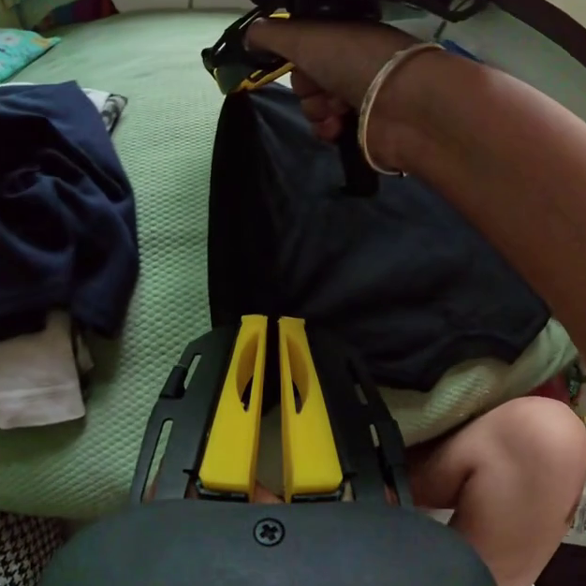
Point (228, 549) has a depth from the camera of 3.5 cm.
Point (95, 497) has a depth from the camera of 13.4 cm.
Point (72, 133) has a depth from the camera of 16.6 cm.
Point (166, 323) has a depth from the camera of 19.5 cm.
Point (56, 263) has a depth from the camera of 12.9 cm.
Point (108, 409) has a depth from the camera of 16.1 cm.
